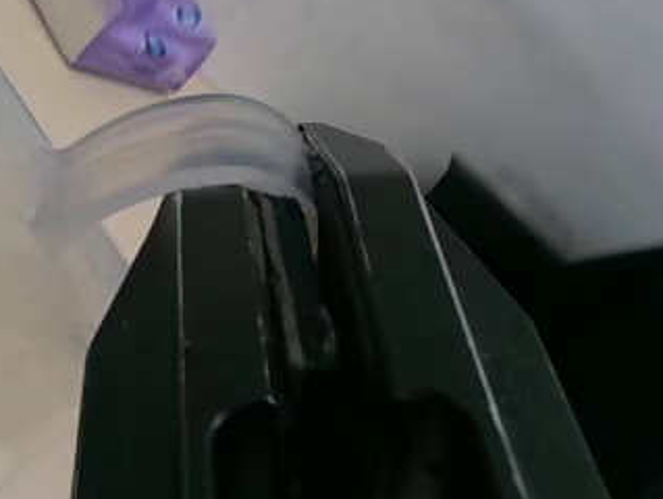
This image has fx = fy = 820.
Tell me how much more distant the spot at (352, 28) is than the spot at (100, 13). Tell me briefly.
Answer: By about 25.4 cm.
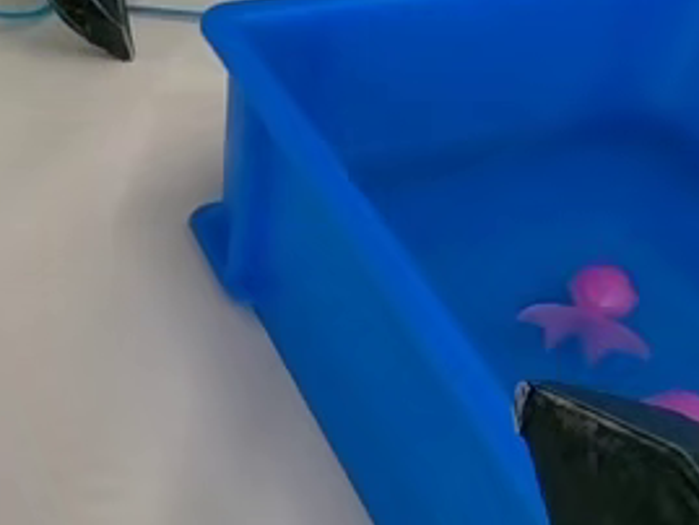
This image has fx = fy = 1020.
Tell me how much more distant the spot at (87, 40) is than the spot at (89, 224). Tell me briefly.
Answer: By about 5.8 cm.
